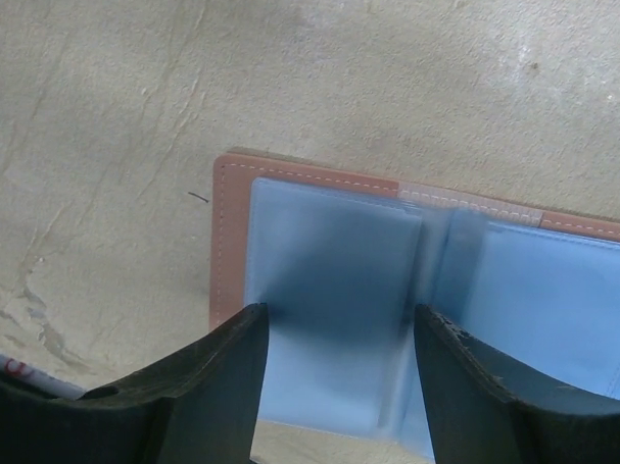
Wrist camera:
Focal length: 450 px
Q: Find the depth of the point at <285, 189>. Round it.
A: Somewhere near 14 centimeters.
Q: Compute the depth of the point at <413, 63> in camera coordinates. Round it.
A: About 12 centimeters.
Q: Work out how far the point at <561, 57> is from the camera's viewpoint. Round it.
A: Close to 11 centimeters.
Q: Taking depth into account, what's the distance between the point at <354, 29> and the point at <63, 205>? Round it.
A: I'd say 12 centimeters.
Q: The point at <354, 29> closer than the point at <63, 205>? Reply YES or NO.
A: YES
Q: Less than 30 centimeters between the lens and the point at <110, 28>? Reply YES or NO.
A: YES
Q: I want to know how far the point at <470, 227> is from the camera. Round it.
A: The depth is 13 centimeters.
